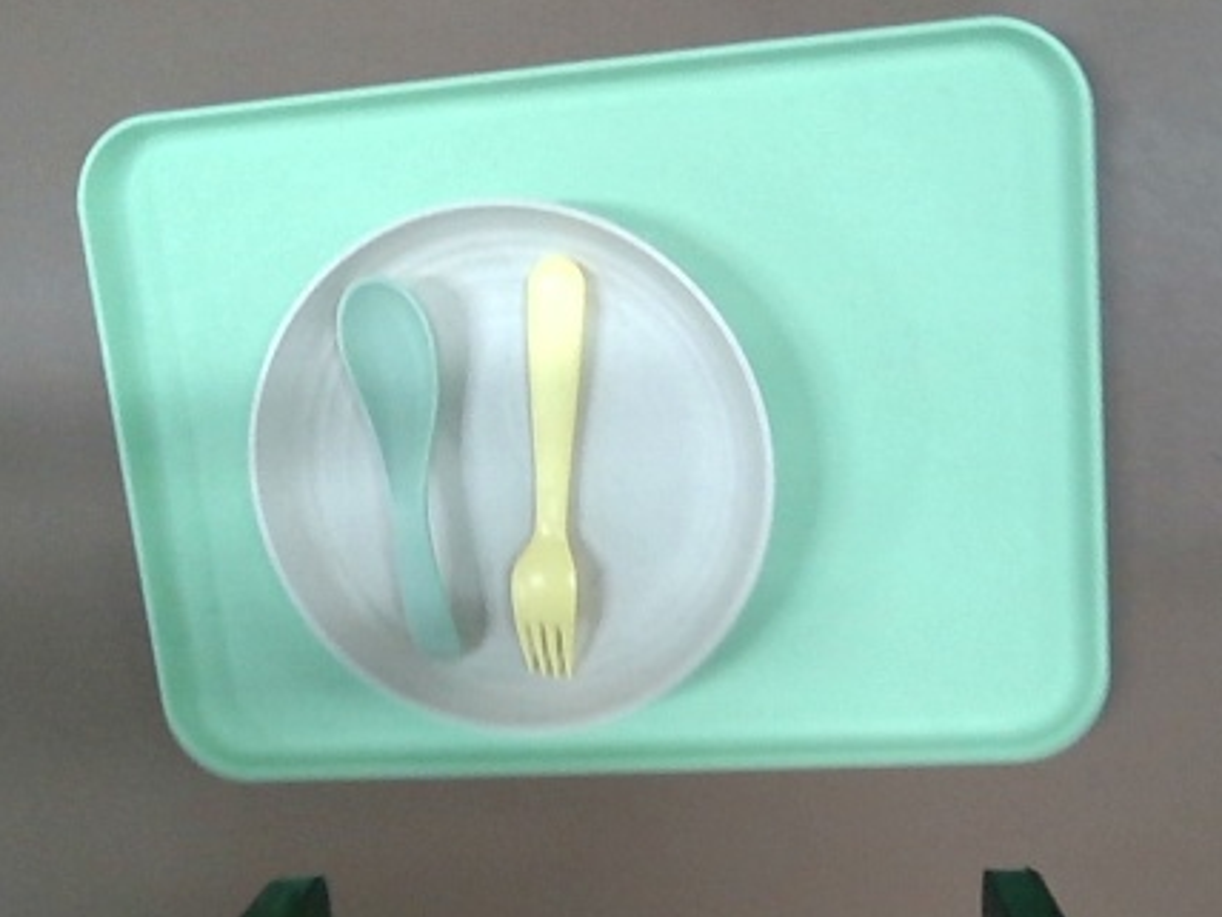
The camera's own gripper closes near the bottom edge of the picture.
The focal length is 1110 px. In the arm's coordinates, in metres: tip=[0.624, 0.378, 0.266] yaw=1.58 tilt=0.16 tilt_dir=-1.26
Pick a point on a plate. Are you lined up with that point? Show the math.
Plate: pixel (672, 467)
Going straight down, the gripper lands at: (802, 532)
Error right in the image ~ -0.049 m
Error up in the image ~ 0.025 m
Image right, in the arm's axes = (cos(yaw), sin(yaw)) = (cos(1.58), sin(1.58)) = (-0.009, 1.000)
Image up, in the arm's axes = (-sin(yaw), cos(yaw)) = (-1.000, -0.009)
Move = error right * image right + error up * image up = -0.049 * (-0.009, 1.000) + 0.025 * (-1.000, -0.009) = (-0.025, -0.049) m
Goal = tip + move = (0.624, 0.378) + (-0.025, -0.049) = (0.599, 0.329) m
Distance to move = sqrt((-0.025)**2 + (-0.049)**2) = 0.055 m
Lined up (within 0.02 m)? 0.055 >= 0.02, so no
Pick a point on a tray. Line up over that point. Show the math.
Tray: pixel (875, 195)
Going straight down, the gripper lands at: (802, 532)
Error right in the image ~ 0.026 m
Error up in the image ~ 0.124 m
Image right, in the arm's axes = (cos(yaw), sin(yaw)) = (cos(1.58), sin(1.58)) = (-0.009, 1.000)
Image up, in the arm's axes = (-sin(yaw), cos(yaw)) = (-1.000, -0.009)
Move = error right * image right + error up * image up = 0.026 * (-0.009, 1.000) + 0.124 * (-1.000, -0.009) = (-0.124, 0.025) m
Goal = tip + move = (0.624, 0.378) + (-0.124, 0.025) = (0.500, 0.403) m
Distance to move = sqrt((-0.124)**2 + 0.025**2) = 0.126 m
Lined up before moving (within 0.02 m)? 0.126 >= 0.02, so no
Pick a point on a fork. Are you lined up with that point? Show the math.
Fork: pixel (543, 581)
Going straight down, the gripper lands at: (802, 532)
Error right in the image ~ -0.097 m
Error up in the image ~ -0.017 m
Image right, in the arm's axes = (cos(yaw), sin(yaw)) = (cos(1.58), sin(1.58)) = (-0.009, 1.000)
Image up, in the arm's axes = (-sin(yaw), cos(yaw)) = (-1.000, -0.009)
Move = error right * image right + error up * image up = -0.097 * (-0.009, 1.000) + (-0.017) * (-1.000, -0.009) = (0.018, -0.097) m
Goal = tip + move = (0.624, 0.378) + (0.018, -0.097) = (0.642, 0.281) m
Distance to move = sqrt(0.018**2 + (-0.097)**2) = 0.099 m
Lined up (within 0.02 m)? 0.099 >= 0.02, so no
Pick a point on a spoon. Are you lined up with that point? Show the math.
Spoon: pixel (386, 338)
Going straight down, the gripper lands at: (802, 532)
Error right in the image ~ -0.149 m
Error up in the image ~ 0.074 m
Image right, in the arm's axes = (cos(yaw), sin(yaw)) = (cos(1.58), sin(1.58)) = (-0.009, 1.000)
Image up, in the arm's axes = (-sin(yaw), cos(yaw)) = (-1.000, -0.009)
Move = error right * image right + error up * image up = -0.149 * (-0.009, 1.000) + 0.074 * (-1.000, -0.009) = (-0.073, -0.150) m
Goal = tip + move = (0.624, 0.378) + (-0.073, -0.150) = (0.551, 0.228) m
Distance to move = sqrt((-0.073)**2 + (-0.150)**2) = 0.167 m
Lined up (within 0.02 m)? 0.167 >= 0.02, so no
